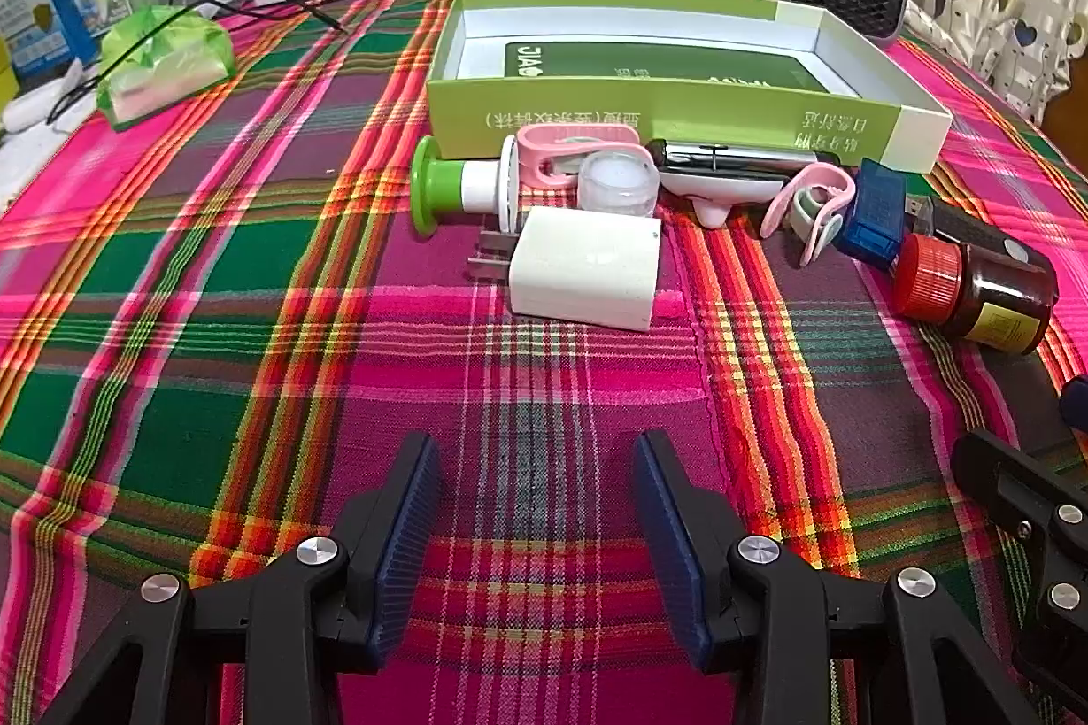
> Choose false or true: the red cap at <931, 266> is to the left of the white charger cube at <577, 266>.
A. false
B. true
A.
> Measuring in pixels up from the bottom edge of the photo, is the white charger cube at <577, 266> at a lesser height than the pink clip at <537, 142>?
A. no
B. yes
B.
> Which word wrongly describes where the red cap at <931, 266> is relative to the pink clip at <537, 142>, right or left?
A. right
B. left
B.
